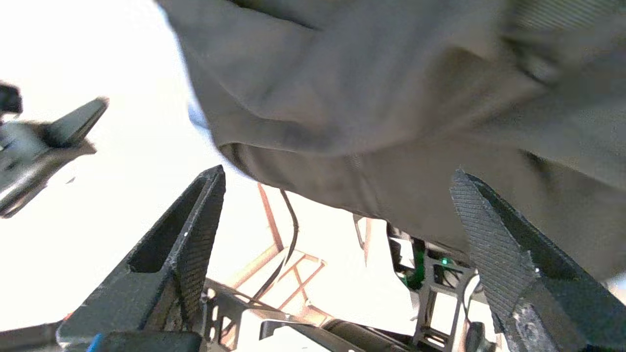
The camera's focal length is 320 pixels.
> Determine whether the spot at pixel (554, 141) is located at a distance greater than 36 centimetres from the camera.
nope
> Pick the farther one: the spot at pixel (610, 253) or the spot at pixel (83, 149).
the spot at pixel (83, 149)
> depth of the spot at pixel (538, 98)
18.5 centimetres
